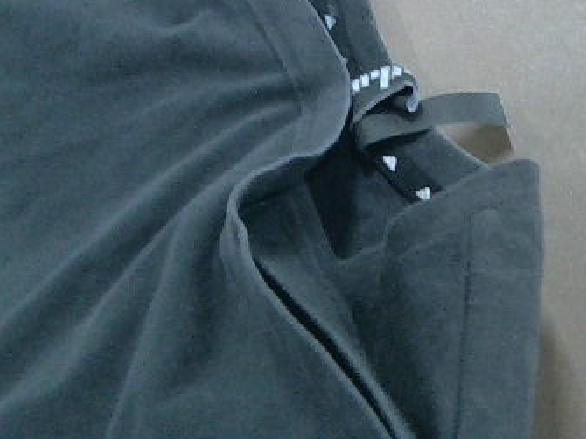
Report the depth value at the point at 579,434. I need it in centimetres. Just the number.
24.7
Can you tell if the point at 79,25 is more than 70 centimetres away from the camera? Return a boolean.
false
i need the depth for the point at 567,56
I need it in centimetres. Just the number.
28.2
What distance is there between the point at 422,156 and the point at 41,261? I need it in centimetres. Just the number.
15.1
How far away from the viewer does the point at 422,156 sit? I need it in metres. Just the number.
0.272
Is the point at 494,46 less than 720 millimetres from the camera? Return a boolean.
true
